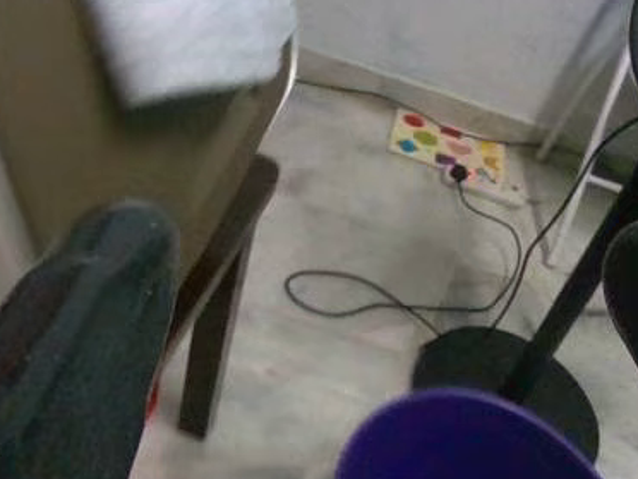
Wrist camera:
Depth comparison between the point at (131, 126) and the point at (285, 476): which is farther? point at (285, 476)
Does the point at (36, 215) sit beyond the 0.3 metres mark from the camera? No
Check which of the point at (21, 9) and the point at (398, 313) is farther from the camera. point at (398, 313)
